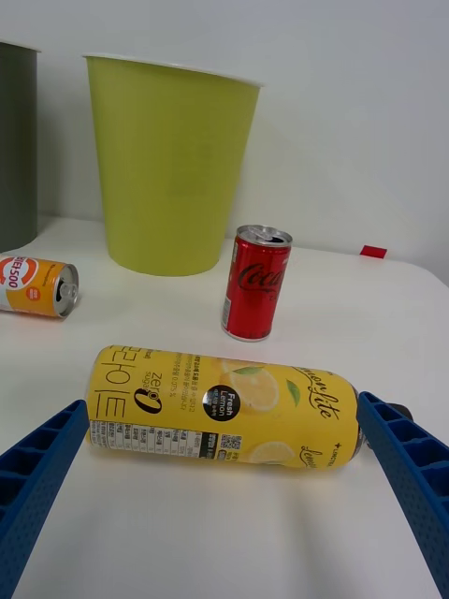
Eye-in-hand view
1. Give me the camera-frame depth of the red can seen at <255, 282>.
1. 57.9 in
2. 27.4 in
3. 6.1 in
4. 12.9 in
4
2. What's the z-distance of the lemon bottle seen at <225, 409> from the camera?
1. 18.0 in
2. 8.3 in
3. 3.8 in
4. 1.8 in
2
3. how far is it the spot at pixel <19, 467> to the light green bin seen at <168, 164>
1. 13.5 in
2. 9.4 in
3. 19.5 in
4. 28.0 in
1
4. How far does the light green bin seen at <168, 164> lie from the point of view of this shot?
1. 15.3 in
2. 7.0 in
1
